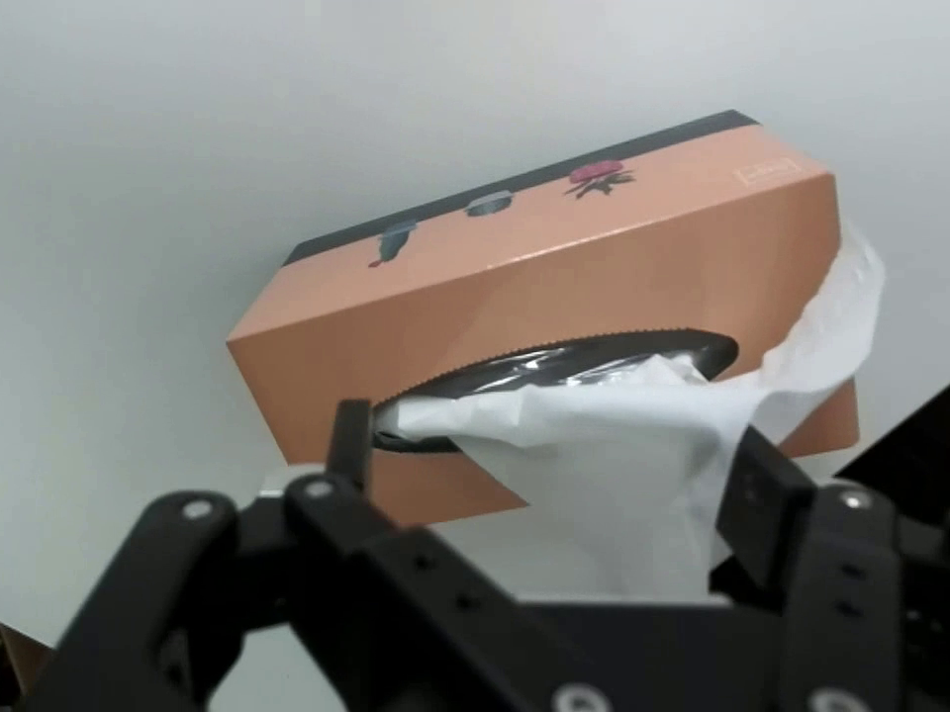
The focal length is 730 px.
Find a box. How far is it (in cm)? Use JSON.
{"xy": [665, 233], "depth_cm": 25.9}
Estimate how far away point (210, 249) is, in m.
0.420
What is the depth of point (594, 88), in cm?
35.7
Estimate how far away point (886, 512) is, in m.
0.119
